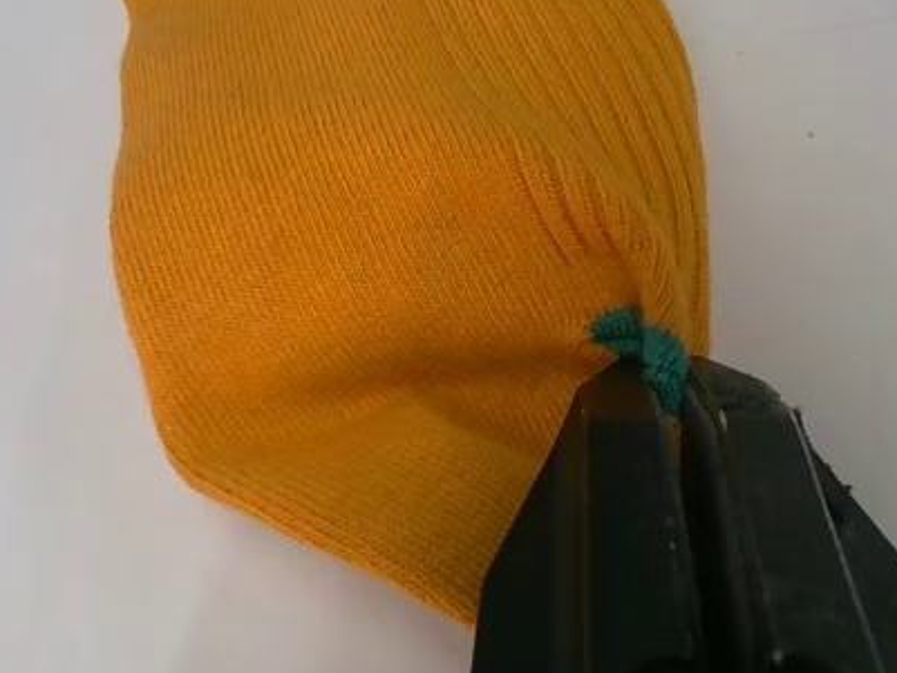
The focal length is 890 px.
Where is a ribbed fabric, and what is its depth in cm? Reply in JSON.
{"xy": [392, 191], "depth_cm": 10.9}
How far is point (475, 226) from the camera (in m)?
0.105
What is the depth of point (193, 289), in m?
0.109
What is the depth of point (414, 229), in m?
0.107
